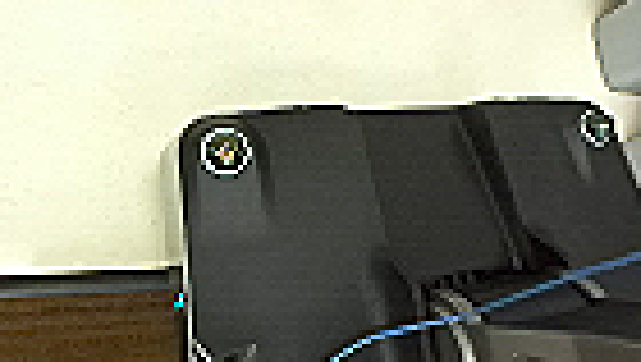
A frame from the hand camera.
- Estimate the camera's range to the spot at pixel <327, 185>. In m, please.
- 0.485 m
- How far does the camera sit from the spot at pixel <267, 162>, in m?
- 0.477 m
- Please determine how far apart the spot at pixel <345, 235> and the spot at pixel <267, 162> are. In m, please.
- 0.122 m
- How far off is the spot at pixel <240, 295> from whoever took this picture, in m?
- 0.426 m
